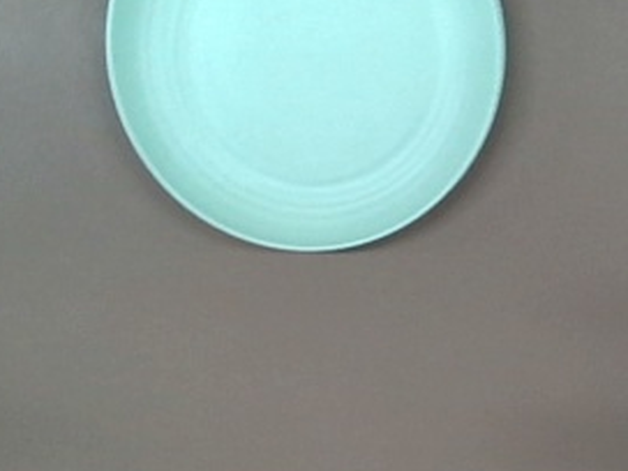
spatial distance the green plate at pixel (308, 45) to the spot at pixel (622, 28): 18cm
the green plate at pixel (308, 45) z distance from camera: 54cm
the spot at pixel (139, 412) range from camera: 60cm
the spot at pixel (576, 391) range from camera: 55cm
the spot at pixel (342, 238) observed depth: 55cm
